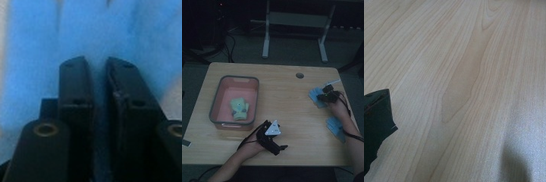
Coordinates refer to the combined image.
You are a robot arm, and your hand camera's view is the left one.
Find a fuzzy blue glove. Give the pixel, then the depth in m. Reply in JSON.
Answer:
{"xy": [119, 8], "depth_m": 0.110}

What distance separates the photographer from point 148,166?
3.12 inches

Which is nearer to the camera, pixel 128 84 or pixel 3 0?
pixel 128 84

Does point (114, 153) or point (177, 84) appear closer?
point (114, 153)

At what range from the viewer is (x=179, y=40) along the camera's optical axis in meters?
0.105

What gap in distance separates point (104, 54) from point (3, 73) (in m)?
0.037

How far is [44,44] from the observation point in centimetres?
9.9

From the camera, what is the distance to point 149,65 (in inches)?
4.05

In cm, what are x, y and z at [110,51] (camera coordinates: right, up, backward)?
(0.7, 1.4, -10.4)

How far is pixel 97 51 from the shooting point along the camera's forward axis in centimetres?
10.3

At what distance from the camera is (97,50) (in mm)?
103

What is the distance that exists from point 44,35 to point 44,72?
1.4 cm

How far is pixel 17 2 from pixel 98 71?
47mm

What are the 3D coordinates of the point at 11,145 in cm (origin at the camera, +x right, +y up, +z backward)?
(-2.4, -1.7, -9.1)

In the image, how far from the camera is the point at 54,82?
0.096 meters

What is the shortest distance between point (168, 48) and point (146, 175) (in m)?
0.045

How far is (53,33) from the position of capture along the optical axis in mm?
102

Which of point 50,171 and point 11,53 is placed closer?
point 50,171
